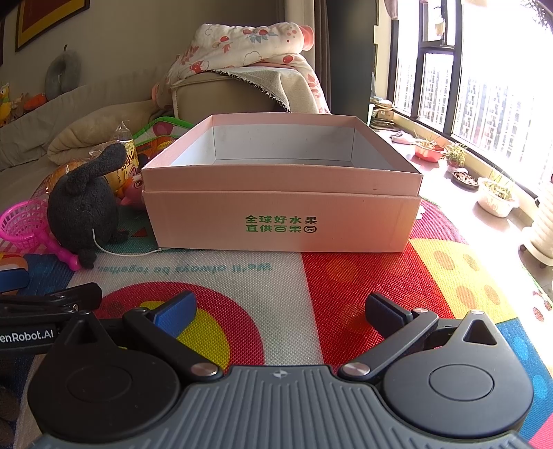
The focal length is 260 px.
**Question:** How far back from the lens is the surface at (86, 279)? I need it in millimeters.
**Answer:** 162 millimeters

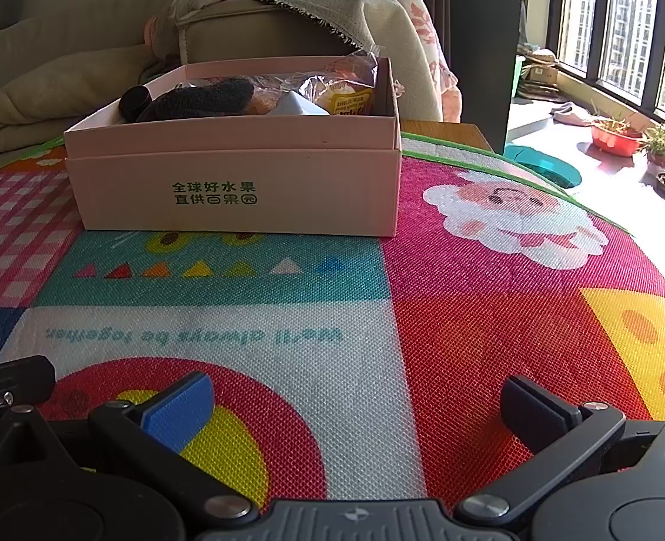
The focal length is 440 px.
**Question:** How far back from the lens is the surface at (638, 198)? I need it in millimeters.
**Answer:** 1498 millimeters

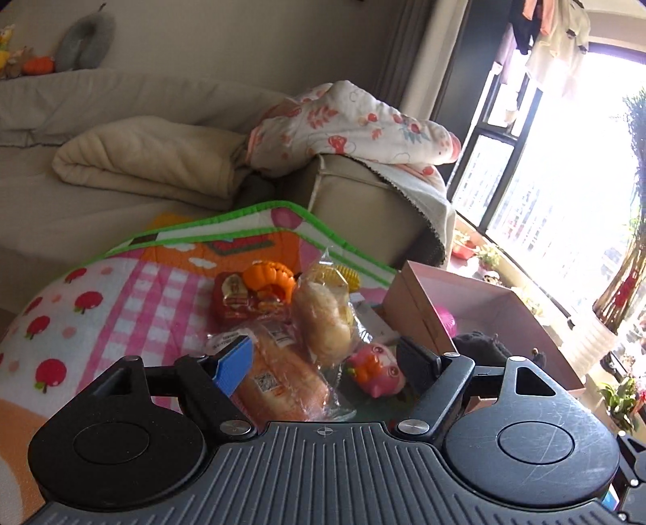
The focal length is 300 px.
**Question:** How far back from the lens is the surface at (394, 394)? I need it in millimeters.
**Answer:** 250 millimeters

